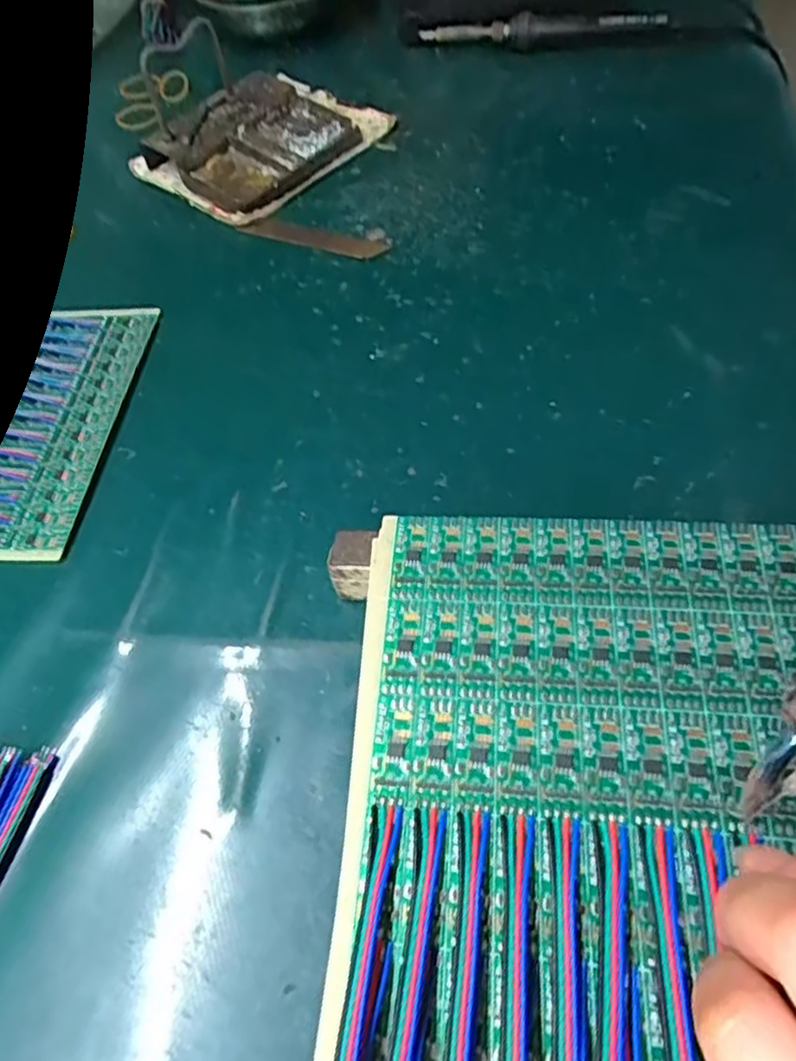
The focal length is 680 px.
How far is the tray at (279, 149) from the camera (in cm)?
46.3
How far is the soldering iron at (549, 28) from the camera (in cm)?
51.2
